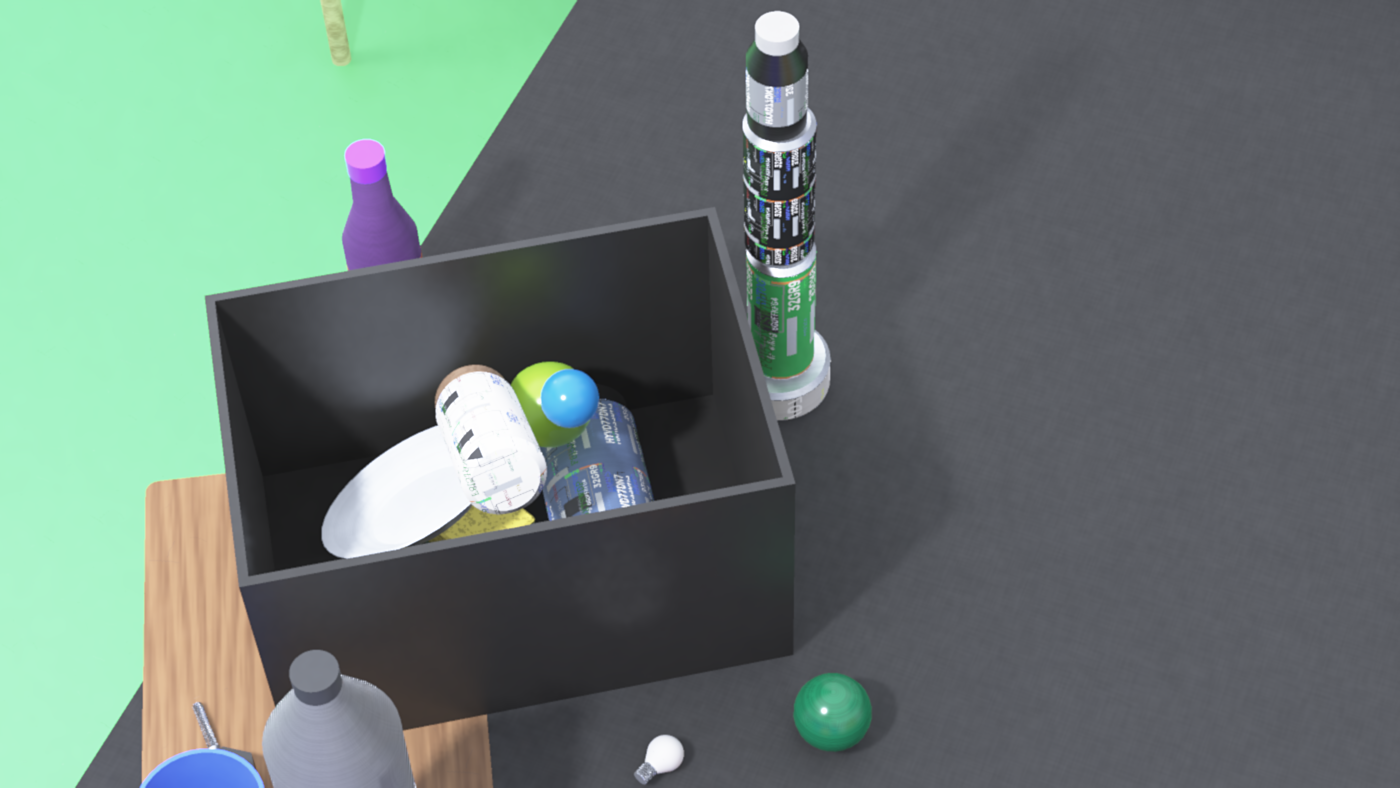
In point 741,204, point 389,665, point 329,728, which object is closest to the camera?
point 329,728

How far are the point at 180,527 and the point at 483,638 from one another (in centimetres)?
32.5

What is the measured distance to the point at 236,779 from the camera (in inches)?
69.04

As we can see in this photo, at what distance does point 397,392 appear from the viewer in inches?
76.96

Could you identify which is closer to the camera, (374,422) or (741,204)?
(374,422)

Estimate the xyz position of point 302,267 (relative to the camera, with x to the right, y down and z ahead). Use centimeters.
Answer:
(-53.5, -17.0, 339.5)

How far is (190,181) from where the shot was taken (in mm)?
3496

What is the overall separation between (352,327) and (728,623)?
0.358 metres

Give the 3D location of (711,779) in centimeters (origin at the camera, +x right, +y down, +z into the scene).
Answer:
(0.8, 28.0, 182.9)

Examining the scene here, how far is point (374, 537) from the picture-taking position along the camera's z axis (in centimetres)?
190.2

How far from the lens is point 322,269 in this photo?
3.392m

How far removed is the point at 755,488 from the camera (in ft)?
5.631

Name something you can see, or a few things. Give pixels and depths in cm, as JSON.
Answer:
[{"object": "bulb", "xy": [660, 758], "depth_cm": 181.5}, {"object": "ball", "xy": [832, 712], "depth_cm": 180.0}]

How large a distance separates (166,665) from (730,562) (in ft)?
1.473

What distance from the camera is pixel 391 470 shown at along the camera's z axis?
1.958 m

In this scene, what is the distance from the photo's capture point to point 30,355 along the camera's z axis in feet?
10.866

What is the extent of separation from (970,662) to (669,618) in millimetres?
238

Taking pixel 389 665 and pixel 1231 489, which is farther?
pixel 1231 489
